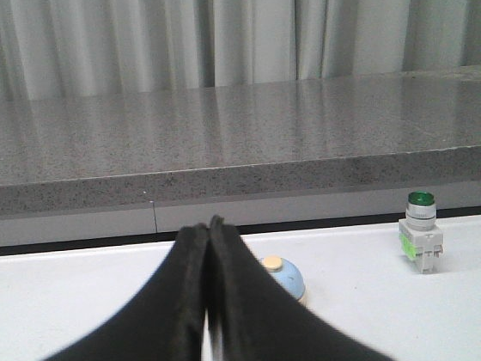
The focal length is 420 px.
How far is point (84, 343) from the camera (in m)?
0.065
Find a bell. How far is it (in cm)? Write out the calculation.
Position in the image: (289, 278)
Edges: (267, 256), (305, 291)
Apparent size = sqrt((305 - 267)^2 + (291 - 256)^2) = 52 px
Real size: about 4.8 cm
Depth = focal length * real size / apparent size = 420 * 4.8 / 52 = 38.8 cm
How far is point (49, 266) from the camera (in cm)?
51.3
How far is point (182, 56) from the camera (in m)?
1.125
